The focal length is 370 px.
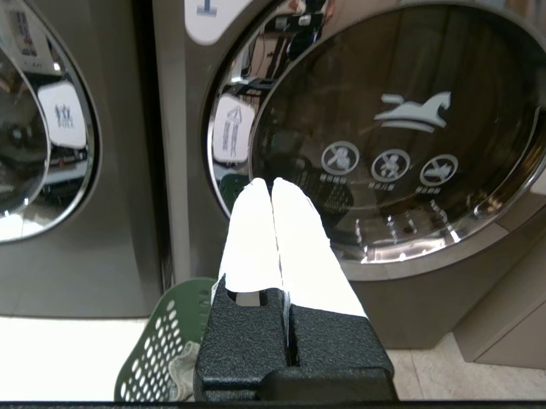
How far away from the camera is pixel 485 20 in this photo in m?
0.431

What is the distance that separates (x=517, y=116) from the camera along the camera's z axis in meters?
0.537

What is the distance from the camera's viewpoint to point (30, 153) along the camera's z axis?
0.548 metres

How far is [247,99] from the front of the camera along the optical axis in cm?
47.8

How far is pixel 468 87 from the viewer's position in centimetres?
49.3

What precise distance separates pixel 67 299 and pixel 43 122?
0.476 metres

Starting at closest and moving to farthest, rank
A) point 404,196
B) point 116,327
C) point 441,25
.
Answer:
point 441,25 < point 404,196 < point 116,327

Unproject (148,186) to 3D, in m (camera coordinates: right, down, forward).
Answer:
(-0.221, -0.034, 0.640)

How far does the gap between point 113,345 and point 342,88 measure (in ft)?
2.516

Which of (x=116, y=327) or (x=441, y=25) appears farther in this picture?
(x=116, y=327)

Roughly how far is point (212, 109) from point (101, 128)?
0.177 m

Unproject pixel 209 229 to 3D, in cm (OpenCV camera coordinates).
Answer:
(-11.6, 4.3, 65.3)

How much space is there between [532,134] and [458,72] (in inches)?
6.66

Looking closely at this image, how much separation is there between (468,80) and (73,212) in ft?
2.079

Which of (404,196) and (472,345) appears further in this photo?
(472,345)

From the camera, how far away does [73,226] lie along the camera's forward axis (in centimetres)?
64.6

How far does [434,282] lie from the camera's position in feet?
2.504

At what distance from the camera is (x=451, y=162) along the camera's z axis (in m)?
0.566

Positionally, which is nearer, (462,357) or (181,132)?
(181,132)

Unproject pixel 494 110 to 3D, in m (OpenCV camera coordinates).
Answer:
(0.295, -0.126, 0.523)

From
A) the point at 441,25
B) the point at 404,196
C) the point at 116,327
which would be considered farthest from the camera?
the point at 116,327

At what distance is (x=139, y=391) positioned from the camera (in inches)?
23.34

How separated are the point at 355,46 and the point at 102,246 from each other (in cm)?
56.6
